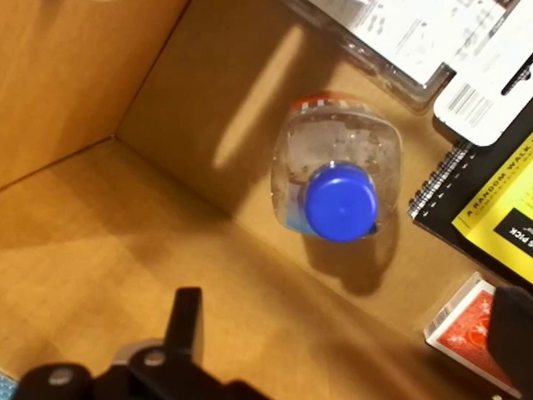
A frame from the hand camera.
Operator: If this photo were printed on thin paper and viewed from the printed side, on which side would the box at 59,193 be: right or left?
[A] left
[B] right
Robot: [A] left
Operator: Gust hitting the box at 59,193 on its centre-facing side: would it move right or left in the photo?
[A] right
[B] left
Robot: [B] left
